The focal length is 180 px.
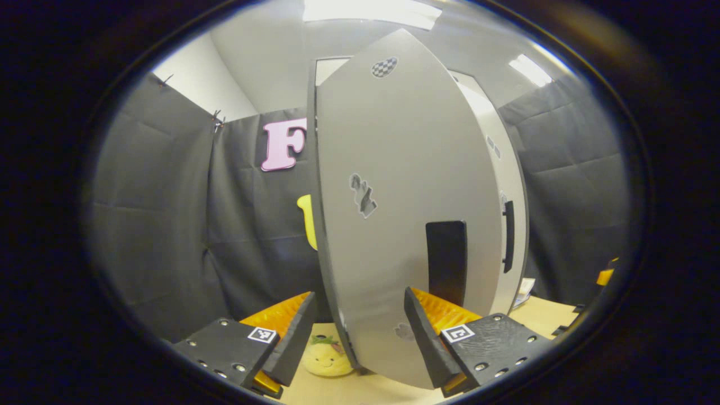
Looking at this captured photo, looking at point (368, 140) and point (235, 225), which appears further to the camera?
point (235, 225)

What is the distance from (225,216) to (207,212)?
12.4cm

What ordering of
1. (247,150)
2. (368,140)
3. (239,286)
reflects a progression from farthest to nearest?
1. (247,150)
2. (239,286)
3. (368,140)

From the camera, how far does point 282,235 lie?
76.4 cm

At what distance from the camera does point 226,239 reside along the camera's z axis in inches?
26.97

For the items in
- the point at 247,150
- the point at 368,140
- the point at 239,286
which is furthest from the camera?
the point at 247,150

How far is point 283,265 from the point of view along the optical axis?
2.440ft

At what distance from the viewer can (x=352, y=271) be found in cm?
26.2

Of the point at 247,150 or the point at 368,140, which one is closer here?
the point at 368,140

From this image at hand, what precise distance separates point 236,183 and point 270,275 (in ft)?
1.80

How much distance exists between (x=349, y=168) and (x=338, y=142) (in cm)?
6.1

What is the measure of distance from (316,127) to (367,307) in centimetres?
38.0

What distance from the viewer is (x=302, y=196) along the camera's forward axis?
81.4 cm

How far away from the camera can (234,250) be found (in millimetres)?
690

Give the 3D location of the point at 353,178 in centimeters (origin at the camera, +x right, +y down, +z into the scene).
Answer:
(-0.9, -4.4, 25.5)

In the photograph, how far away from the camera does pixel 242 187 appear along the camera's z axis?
0.77 m

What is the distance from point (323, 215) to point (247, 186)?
2.280ft

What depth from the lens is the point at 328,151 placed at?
0.29m

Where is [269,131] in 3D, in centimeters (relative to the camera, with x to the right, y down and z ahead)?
(-51.1, -47.2, 84.7)

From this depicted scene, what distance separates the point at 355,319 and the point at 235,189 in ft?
2.79

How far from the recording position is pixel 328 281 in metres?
0.30

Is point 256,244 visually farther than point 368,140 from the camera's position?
Yes

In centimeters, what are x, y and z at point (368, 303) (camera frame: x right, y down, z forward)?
(1.3, 17.5, 24.2)
